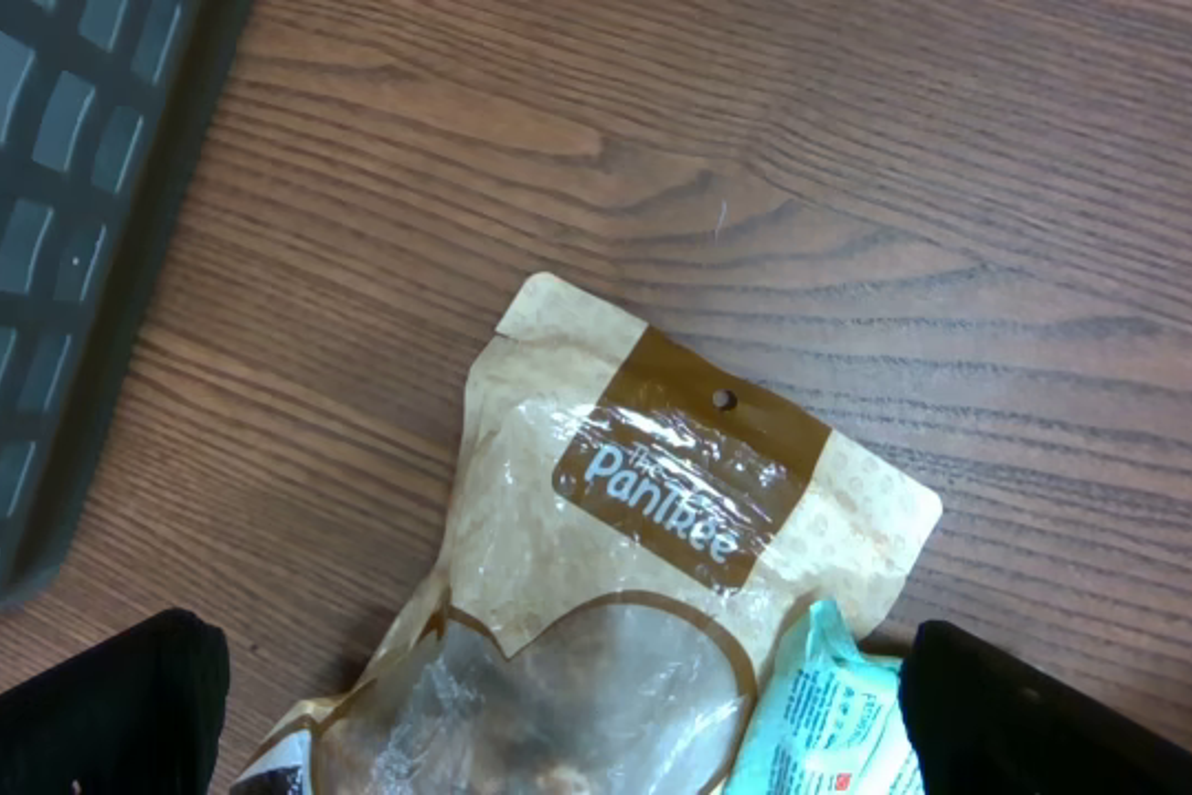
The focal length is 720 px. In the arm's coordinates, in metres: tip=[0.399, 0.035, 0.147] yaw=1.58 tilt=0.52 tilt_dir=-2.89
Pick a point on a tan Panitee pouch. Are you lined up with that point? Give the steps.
Tan Panitee pouch: pixel (669, 509)
Spot straight below the gripper: (608, 526)
Offset right in the image ≈ 0.019 m
Offset up in the image ≈ 0.006 m
Image right, in the arm's axes = (cos(yaw), sin(yaw)) = (cos(1.58), sin(1.58)) = (-0.009, 1.000)
Image up, in the arm's axes = (-sin(yaw), cos(yaw)) = (-1.000, -0.009)
Move = offset right × image right + offset up × image up = 0.019 × (-0.009, 1.000) + 0.006 × (-1.000, -0.009) = (-0.006, 0.019) m
New position = tip + move = (0.399, 0.035) + (-0.006, 0.019) = (0.393, 0.054) m
Length of the move = √((-0.006)² + 0.019²) = 0.01992 m
Lined up (within 0.02 m)? 0.01992 < 0.02, so yes
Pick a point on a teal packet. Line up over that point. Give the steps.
Teal packet: pixel (826, 743)
Spot straight below the gripper: (608, 526)
Offset right in the image ≈ 0.063 m
Offset up in the image ≈ -0.060 m
Image right, in the arm's axes = (cos(yaw), sin(yaw)) = (cos(1.58), sin(1.58)) = (-0.009, 1.000)
Image up, in the arm's axes = (-sin(yaw), cos(yaw)) = (-1.000, -0.009)
Move = offset right × image right + offset up × image up = 0.063 × (-0.009, 1.000) + (-0.060) × (-1.000, -0.009) = (0.059, 0.064) m
New position = tip + move = (0.399, 0.035) + (0.059, 0.064) = (0.458, 0.099) m
Length of the move = √(0.059² + 0.064²) = 0.087 m
Lined up before the move (within 0.02 m)? 0.087 ≥ 0.02, so no
